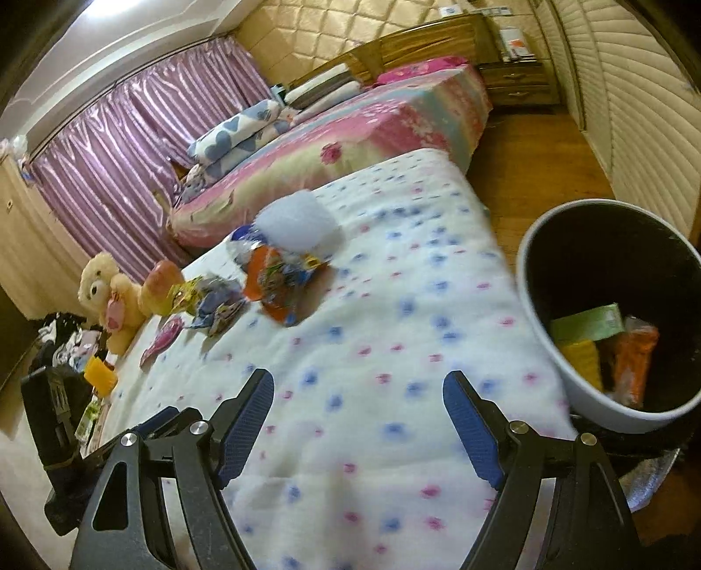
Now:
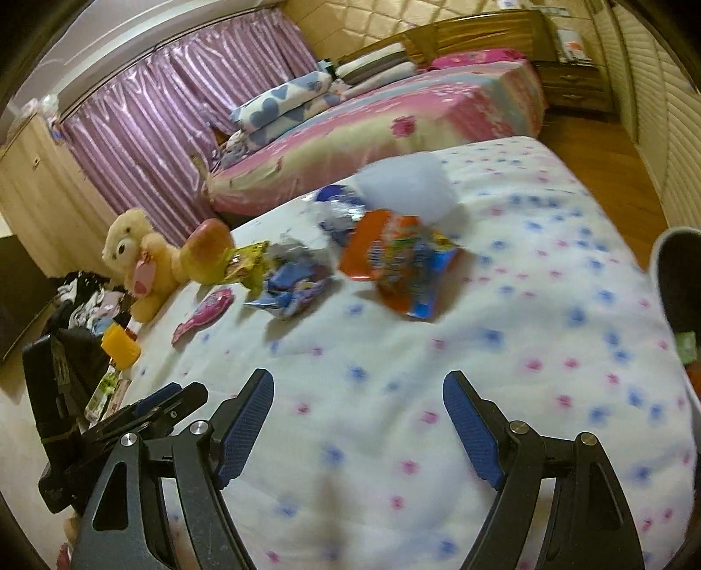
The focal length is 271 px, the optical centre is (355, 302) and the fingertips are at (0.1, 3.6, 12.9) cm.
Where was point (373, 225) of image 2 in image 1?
[259, 258]
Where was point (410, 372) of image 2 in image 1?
[278, 363]
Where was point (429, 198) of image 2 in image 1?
[304, 229]
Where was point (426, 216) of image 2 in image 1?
[305, 243]
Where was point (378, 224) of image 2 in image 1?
[262, 256]
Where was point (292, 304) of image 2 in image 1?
[215, 323]
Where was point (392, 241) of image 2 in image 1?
[268, 269]
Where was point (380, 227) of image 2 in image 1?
[263, 258]
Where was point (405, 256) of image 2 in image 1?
[274, 279]
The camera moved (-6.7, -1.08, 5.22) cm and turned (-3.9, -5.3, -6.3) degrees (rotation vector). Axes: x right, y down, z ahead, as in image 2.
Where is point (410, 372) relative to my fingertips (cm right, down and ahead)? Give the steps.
Match in image 1: (278, 363)
Lens distortion: small
With the camera's turn undone = (278, 363) rotated by (3.9, 5.3, 6.3) degrees = (300, 336)
Shift in x = 300 - 410 = -110 px
Pixels from centre = 300 - 355 = -55 px
Depth = (focal length · move right - pixels from centre · move ahead) / shift = (271 · (-6.7) - (-55) · 5.22) / (-110) = (-1815.7 - (-287.1)) / (-110) = -1528.6 / (-110) = 13.9 cm
Right of the camera = (x - centre x) · depth / focal length = (410 - 355) · 13.9 / 271 = 2.8 cm
Down from the camera = (y - centre y) · depth / focal length = (372 - 302) · 13.9 / 271 = 3.6 cm
From the fingertips = (right, down, depth) - fingertips = (2.8, 3.6, 13.9) - (0.1, 3.6, 12.9) = (2.7, 0.0, 1.0) cm
If I closed now, would that point be between the fingertips? maybe
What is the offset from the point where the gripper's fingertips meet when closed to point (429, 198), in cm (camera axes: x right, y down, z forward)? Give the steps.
Match in image 1: (304, 229)
Lens distortion: too large to triangulate
Depth ≈ 17.8 cm
Right of the camera ≈ 5.2 cm
Down from the camera ≈ -7.4 cm
From the fingertips = (right, down, depth) - fingertips = (5.2, -7.4, 17.8) - (0.1, 3.6, 12.9) = (5.1, -11.0, 4.9) cm
If I closed now, would that point be between the fingertips? no
